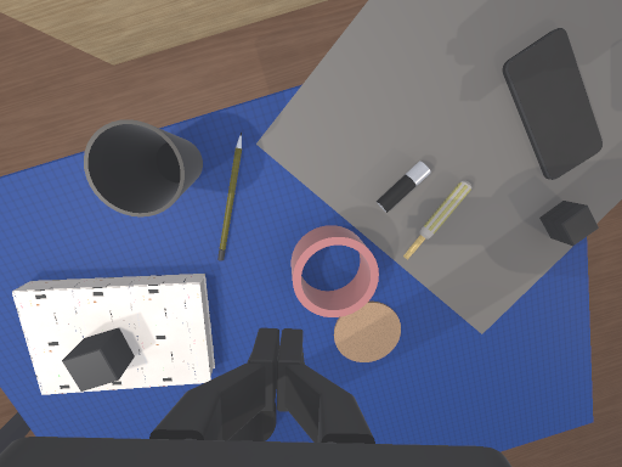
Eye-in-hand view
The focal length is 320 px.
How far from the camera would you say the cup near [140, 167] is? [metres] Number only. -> 0.304
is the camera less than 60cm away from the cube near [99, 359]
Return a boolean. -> true
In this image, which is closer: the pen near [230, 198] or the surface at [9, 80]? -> pen near [230, 198]
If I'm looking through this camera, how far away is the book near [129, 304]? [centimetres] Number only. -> 35.0
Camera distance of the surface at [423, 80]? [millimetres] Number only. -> 339
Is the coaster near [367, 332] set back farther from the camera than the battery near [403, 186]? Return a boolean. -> true
